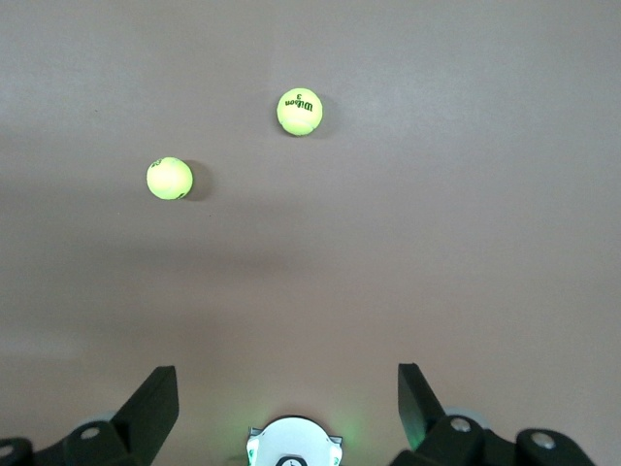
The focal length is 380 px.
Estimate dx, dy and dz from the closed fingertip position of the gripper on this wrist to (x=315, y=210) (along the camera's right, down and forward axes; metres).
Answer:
(0.016, -0.101, 0.472)

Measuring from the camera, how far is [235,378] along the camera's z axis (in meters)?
0.716

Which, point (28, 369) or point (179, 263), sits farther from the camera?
point (28, 369)

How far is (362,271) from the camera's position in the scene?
658mm

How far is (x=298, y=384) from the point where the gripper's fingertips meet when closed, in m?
0.597

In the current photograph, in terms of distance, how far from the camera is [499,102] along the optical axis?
0.587 m

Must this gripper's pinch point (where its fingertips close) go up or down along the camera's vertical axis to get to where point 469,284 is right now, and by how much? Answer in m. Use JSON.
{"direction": "down", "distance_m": 0.029}

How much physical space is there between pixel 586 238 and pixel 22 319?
1024 mm

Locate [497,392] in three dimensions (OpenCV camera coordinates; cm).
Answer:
(35.0, 30.1, 70.8)

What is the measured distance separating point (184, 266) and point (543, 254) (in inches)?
24.65

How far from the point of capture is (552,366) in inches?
27.22

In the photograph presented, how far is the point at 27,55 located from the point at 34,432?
71.5 cm

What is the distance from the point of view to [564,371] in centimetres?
69.3

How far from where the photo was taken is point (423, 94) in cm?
58.8

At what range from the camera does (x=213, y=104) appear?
60.0 centimetres

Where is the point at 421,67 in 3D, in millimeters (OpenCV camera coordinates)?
(168, -259, 578)

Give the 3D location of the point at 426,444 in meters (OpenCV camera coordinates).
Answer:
(0.030, 0.056, 0.099)

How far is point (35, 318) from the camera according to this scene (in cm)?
69.7

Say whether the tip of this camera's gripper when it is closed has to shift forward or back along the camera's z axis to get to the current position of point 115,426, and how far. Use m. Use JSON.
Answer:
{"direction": "back", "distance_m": 0.052}

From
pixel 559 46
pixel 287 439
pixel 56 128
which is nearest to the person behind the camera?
pixel 559 46

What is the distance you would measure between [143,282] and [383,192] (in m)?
0.454

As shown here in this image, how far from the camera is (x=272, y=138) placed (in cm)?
61.0

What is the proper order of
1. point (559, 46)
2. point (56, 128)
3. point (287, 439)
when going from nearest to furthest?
1. point (559, 46)
2. point (56, 128)
3. point (287, 439)

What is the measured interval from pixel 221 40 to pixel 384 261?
444 mm

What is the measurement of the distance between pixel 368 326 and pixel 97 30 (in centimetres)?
66.0

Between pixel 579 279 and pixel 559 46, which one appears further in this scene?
pixel 579 279

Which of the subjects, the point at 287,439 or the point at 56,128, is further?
the point at 287,439
